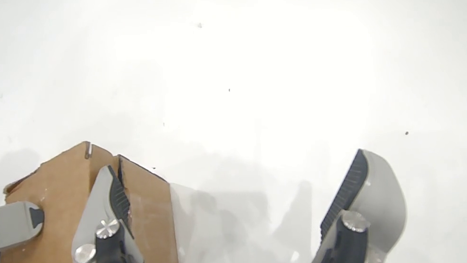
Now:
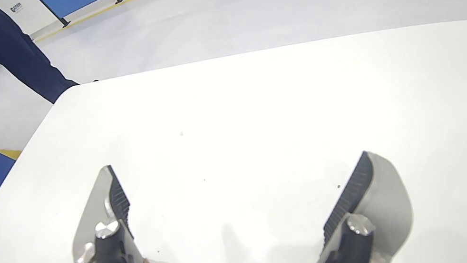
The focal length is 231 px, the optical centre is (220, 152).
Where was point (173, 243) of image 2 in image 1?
[180, 164]
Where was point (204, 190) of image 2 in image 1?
[231, 105]
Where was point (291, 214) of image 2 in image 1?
[349, 155]
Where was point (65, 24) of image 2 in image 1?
out of view
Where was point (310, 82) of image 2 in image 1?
[390, 4]
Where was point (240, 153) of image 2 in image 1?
[288, 68]
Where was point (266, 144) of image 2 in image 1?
[324, 64]
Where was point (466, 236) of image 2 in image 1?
out of view
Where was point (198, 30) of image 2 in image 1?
out of view
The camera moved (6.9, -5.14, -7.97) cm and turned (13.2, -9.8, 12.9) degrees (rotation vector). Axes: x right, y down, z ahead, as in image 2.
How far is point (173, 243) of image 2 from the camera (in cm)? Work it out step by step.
Match in image 1: (180, 164)
Lens distortion: small
Corrected for the turn = (180, 164) rotated by (-13.2, 9.8, -12.9) degrees = (229, 223)
Shift in x = 229 - 173 = 56 px
Pixels from centre = 229 - 220 = 9 px
Depth = (focal length · move right - pixels from centre · move ahead) / shift = (231 · 6.9 - 9 · (-7.97)) / 56 = (1593.9 - (-71.73)) / 56 = 1665.63 / 56 = 29.7 cm
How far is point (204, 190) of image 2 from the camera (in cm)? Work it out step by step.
Match in image 1: (231, 105)
Lens distortion: small
Corrected for the turn = (231, 105) rotated by (-13.2, 9.8, -12.9) degrees = (266, 152)
Shift in x = 266 - 204 = 62 px
Pixels from centre = 266 - 220 = 46 px
Depth = (focal length · move right - pixels from centre · move ahead) / shift = (231 · 6.9 - 46 · (-7.97)) / 62 = (1593.9 - (-366.62)) / 62 = 1960.52 / 62 = 31.6 cm
